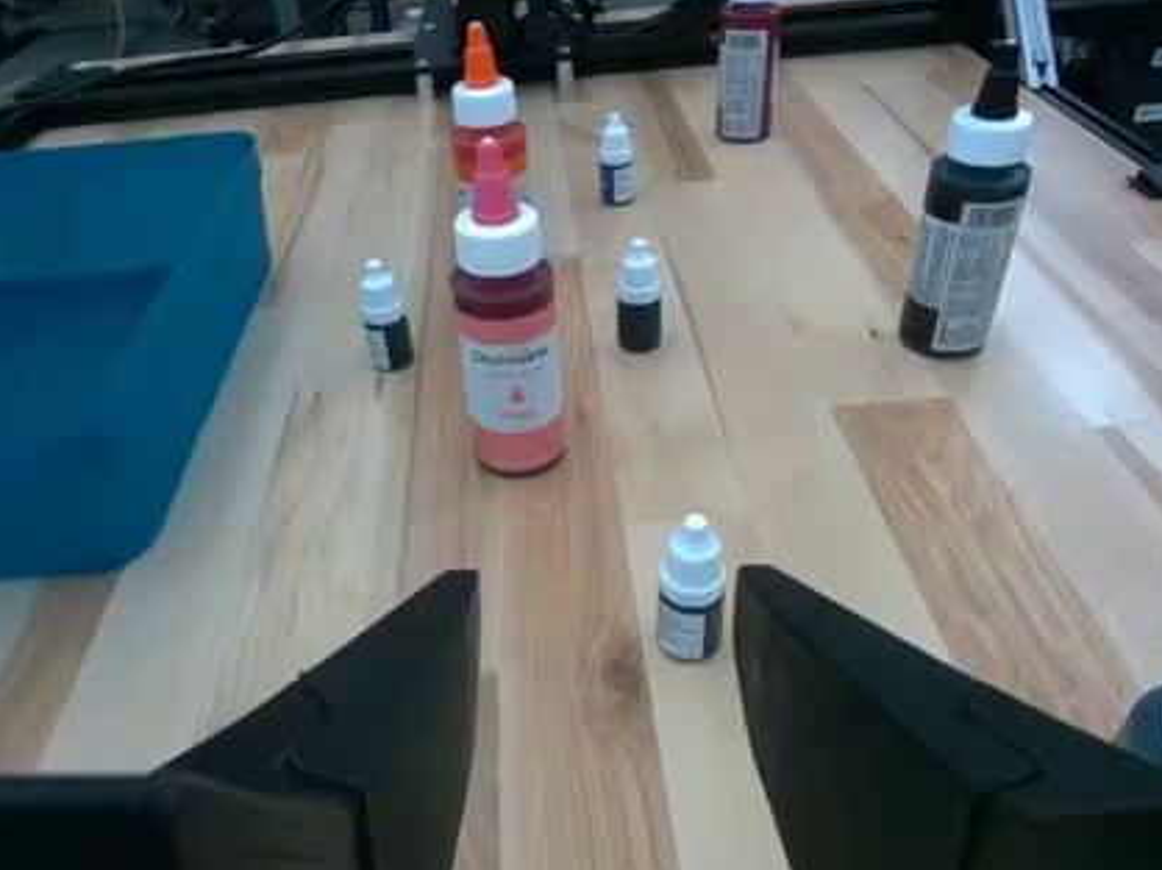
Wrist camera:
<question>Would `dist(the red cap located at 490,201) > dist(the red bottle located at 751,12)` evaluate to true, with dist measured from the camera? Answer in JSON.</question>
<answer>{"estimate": "no"}</answer>
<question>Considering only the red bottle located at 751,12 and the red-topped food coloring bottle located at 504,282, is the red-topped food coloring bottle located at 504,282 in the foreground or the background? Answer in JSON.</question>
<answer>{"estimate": "the foreground"}</answer>
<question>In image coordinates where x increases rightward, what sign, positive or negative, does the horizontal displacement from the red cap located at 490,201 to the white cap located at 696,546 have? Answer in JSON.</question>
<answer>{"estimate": "positive"}</answer>
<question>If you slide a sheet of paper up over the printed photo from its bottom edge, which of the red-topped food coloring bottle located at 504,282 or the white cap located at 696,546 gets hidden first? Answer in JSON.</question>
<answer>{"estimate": "the white cap"}</answer>
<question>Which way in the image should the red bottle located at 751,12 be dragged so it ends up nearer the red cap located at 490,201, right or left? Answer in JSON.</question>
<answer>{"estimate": "left"}</answer>
